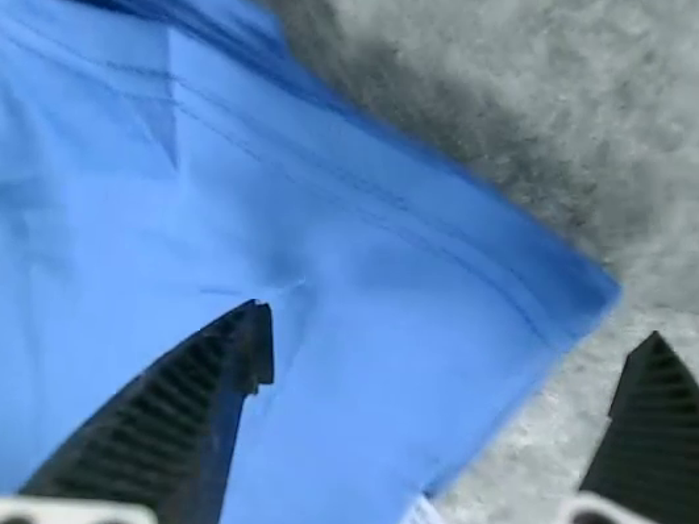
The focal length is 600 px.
<question>Depth of the folded blue cotton shirt located at [236, 273] from the viewer? Round it.</question>
<answer>0.17 meters</answer>
<question>In this photo, does point [311, 127] lie less than 0.09 meters from the point the shot was taken from?</question>
<answer>No</answer>
<question>distance point [560, 83] and the folded blue cotton shirt located at [236, 273]
Round it.</question>
<answer>0.10 meters</answer>
